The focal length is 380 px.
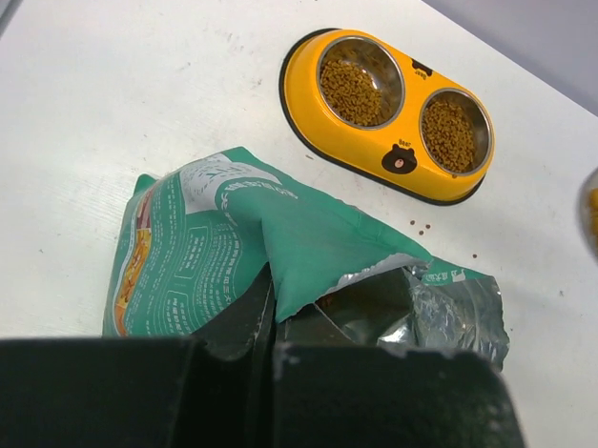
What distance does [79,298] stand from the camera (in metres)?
0.417

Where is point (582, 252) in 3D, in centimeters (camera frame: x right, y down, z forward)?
(53.3, 5.3, 70.1)

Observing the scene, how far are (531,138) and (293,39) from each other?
1.561ft

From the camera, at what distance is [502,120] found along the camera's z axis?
2.213 ft

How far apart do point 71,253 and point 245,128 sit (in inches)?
10.39

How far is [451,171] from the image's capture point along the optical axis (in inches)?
22.23

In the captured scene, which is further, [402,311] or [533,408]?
[533,408]

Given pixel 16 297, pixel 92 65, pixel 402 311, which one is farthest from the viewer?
pixel 92 65

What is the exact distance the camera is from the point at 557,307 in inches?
26.07

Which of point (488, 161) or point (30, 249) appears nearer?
point (30, 249)

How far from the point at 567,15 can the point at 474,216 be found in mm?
354

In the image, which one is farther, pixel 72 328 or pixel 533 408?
pixel 533 408

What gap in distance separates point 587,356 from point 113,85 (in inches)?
34.71

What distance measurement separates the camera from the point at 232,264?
16.0 centimetres

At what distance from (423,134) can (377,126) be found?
8.6 cm

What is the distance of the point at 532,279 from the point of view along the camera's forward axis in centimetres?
65.1

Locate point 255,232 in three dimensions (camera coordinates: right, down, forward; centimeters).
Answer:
(-1.8, 0.3, 15.1)

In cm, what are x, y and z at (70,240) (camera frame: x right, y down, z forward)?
(-26.1, 1.9, 42.2)

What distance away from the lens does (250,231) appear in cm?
15.3

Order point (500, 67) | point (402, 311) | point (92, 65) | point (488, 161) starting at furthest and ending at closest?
point (500, 67) → point (488, 161) → point (92, 65) → point (402, 311)

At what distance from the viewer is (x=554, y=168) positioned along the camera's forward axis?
705mm

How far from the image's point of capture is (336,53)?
1.766 ft

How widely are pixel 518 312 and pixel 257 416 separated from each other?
0.691 meters
